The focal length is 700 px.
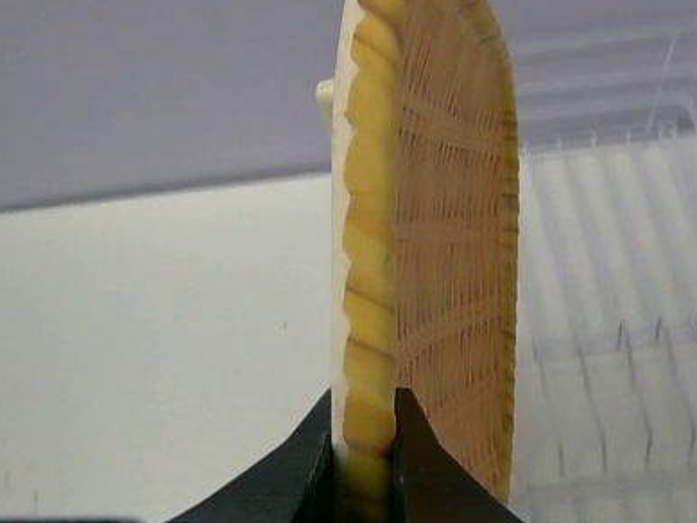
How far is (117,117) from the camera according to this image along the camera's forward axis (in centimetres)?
56.9

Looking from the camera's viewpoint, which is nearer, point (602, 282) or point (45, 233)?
point (602, 282)

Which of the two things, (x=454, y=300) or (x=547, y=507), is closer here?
(x=454, y=300)

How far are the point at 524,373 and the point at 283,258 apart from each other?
223 mm

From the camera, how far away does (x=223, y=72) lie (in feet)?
1.762

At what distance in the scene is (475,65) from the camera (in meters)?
0.206

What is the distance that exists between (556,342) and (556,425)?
0.220 ft

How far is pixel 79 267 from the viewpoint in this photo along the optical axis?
0.628m

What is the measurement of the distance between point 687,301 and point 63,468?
19.86 inches

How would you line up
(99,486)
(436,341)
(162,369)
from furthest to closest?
(162,369) → (99,486) → (436,341)

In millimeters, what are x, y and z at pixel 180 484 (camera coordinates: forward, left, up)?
(521, 125, -166)

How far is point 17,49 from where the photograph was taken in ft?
1.666

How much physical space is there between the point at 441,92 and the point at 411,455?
0.106 metres

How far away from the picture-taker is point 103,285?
61.6 cm

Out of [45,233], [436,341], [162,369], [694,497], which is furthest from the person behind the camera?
[45,233]

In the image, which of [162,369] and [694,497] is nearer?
[694,497]

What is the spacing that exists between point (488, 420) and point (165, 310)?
0.413 metres

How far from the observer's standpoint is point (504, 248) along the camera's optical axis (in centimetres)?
25.0

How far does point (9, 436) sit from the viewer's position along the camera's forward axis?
557 mm

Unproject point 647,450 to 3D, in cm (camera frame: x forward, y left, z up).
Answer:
(48.6, -21.8, -13.7)

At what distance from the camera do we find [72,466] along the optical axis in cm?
53.8

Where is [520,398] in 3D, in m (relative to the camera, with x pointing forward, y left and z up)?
(0.520, -0.131, -0.104)

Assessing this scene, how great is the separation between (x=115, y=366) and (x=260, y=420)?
132mm
